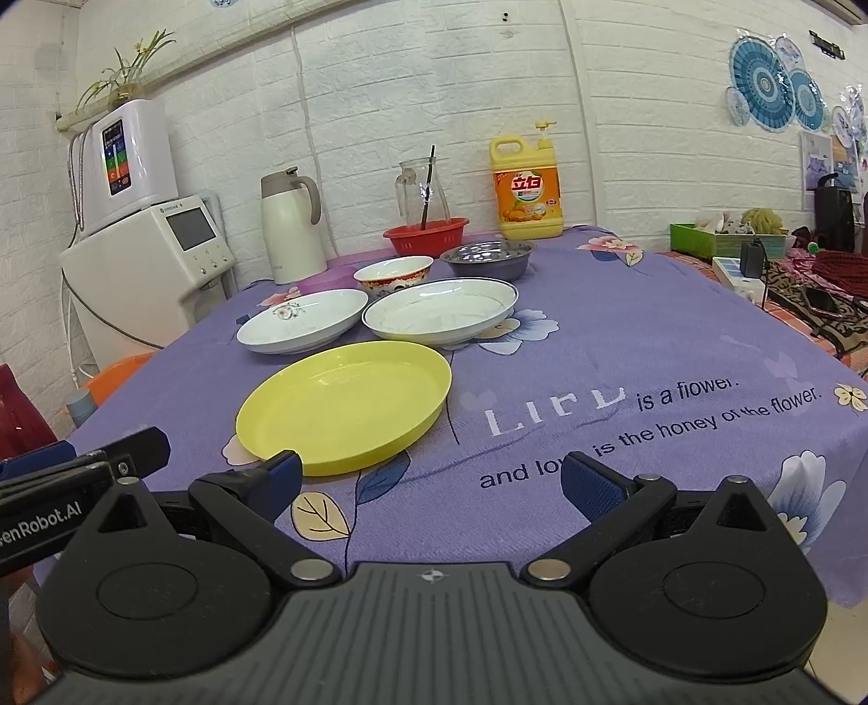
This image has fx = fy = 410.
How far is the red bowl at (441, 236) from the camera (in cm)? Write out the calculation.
Physical size ≈ 14.5 cm
Opposite edges: (392, 246), (462, 235)
Size in pixels = √((462 - 392)² + (246 - 235)²) = 71 px
Distance from the camera = focal length · physical size / size in pixels = 410 · 14.5 / 71 = 83.7 cm
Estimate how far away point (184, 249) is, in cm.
76.0
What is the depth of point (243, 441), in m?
0.272
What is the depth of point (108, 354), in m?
0.830
